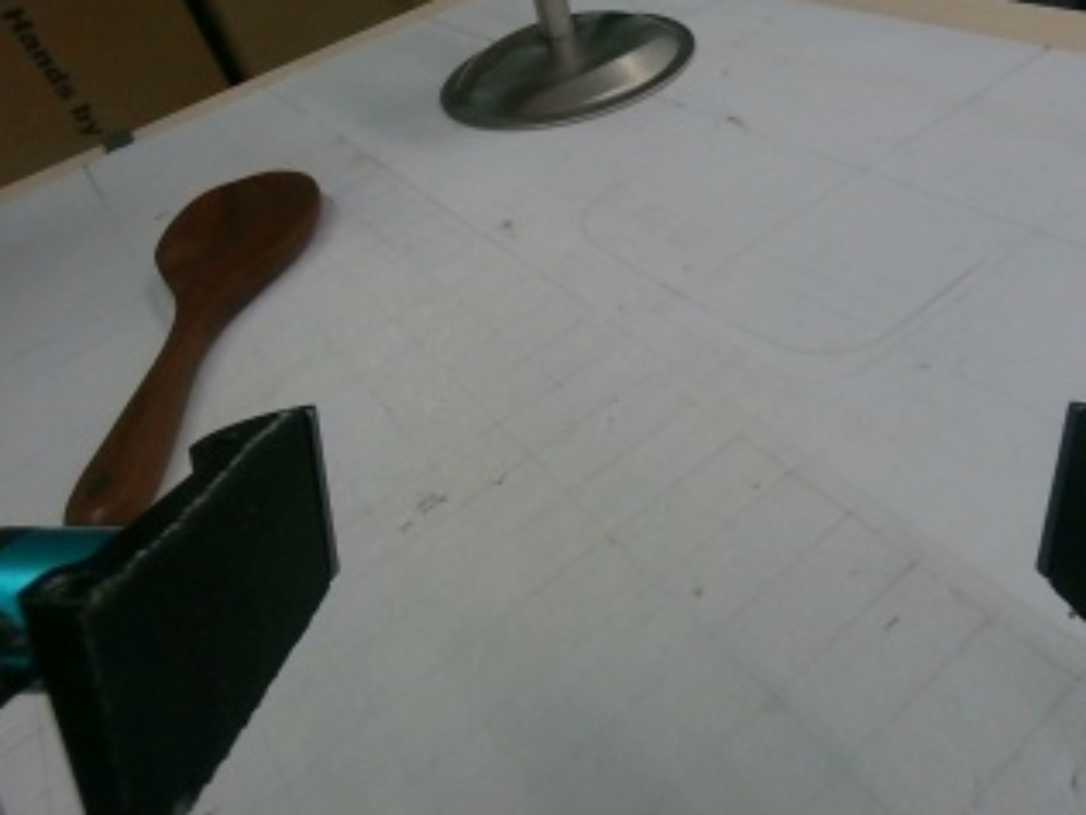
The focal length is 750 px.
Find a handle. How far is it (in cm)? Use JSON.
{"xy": [111, 496], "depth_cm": 22.8}
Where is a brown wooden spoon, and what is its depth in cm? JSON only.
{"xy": [238, 235], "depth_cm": 33.5}
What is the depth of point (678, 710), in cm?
16.3
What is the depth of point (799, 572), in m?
0.181
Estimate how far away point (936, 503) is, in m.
0.186
